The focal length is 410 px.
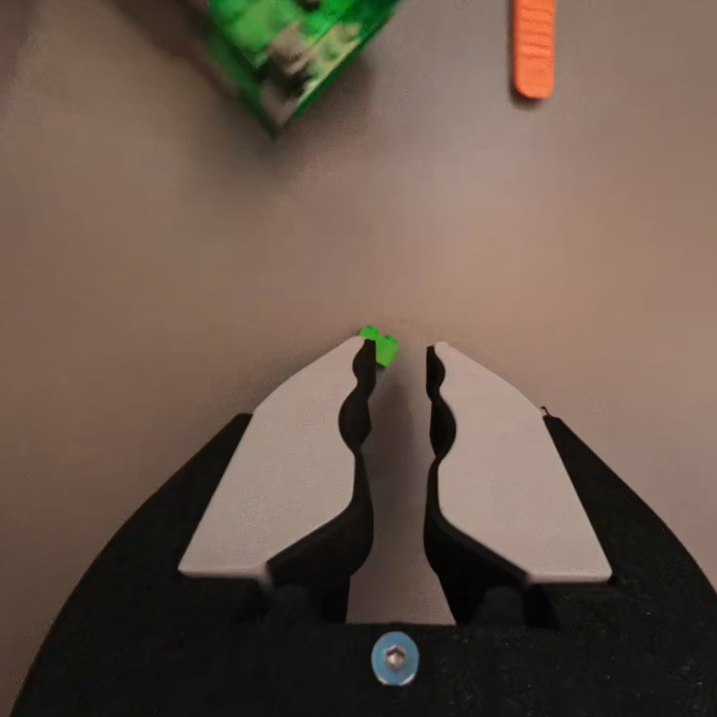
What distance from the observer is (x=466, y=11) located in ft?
0.552

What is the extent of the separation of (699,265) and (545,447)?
0.518ft

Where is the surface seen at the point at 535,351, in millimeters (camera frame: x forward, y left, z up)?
(168, -78, 2)

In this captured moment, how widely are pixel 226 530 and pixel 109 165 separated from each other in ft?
0.497

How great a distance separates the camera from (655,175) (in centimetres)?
17.0

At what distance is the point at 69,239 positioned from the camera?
0.535 feet

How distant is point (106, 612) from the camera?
59 millimetres

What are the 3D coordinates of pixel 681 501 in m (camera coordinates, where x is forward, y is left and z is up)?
(0.169, -0.149, -0.066)

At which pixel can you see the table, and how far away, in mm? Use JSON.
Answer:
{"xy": [440, 231], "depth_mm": 168}

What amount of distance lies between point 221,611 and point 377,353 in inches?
4.32

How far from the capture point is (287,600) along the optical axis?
0.189ft

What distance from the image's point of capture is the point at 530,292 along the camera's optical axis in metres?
0.168

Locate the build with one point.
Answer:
(303, 21)

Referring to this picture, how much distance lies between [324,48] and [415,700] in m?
0.159

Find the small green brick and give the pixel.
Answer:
(382, 348)

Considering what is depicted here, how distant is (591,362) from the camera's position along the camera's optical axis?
0.169 m

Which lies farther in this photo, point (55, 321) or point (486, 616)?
point (55, 321)

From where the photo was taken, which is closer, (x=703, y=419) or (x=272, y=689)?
(x=272, y=689)

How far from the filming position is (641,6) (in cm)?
17.1
